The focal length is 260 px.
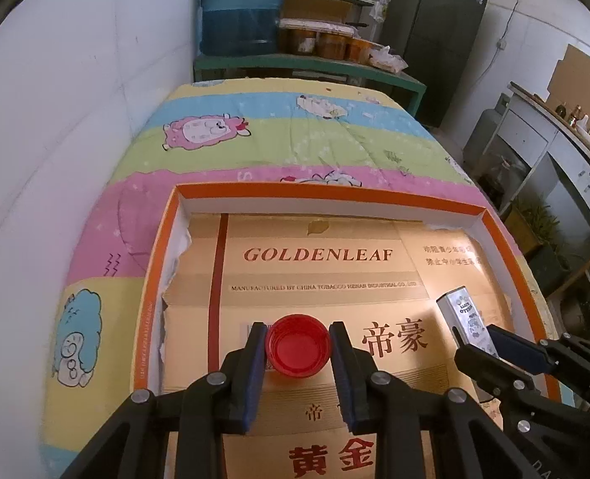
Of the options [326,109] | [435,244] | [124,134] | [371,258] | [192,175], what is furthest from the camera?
[326,109]

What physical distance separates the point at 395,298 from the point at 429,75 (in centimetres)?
207.3

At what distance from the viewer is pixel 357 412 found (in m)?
0.058

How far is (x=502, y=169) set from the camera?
104.5 centimetres

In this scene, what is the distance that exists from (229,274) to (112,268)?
0.317 ft

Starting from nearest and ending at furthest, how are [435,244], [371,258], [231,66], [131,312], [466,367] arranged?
[466,367]
[131,312]
[371,258]
[435,244]
[231,66]

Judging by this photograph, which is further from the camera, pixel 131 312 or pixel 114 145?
pixel 114 145

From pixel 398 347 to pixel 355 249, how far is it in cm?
8.2

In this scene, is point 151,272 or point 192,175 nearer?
point 151,272

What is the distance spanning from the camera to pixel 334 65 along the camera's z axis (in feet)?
2.272

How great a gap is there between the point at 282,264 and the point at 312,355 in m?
0.082

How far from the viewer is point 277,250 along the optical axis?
7.28 inches

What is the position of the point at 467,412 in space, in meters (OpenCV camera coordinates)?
(0.047, 0.046, 0.046)

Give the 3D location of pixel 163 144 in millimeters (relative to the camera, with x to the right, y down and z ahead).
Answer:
(-164, -122, 275)

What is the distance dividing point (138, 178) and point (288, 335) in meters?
0.229

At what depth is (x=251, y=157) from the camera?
10.38 inches

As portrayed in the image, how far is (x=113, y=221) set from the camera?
18.9 cm

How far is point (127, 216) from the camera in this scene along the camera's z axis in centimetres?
19.4

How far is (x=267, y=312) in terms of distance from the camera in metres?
0.150

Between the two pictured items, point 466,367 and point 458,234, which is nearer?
point 466,367

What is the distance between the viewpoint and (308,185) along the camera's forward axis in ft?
0.628

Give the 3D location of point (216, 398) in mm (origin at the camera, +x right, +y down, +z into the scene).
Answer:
(-24, 46, 62)
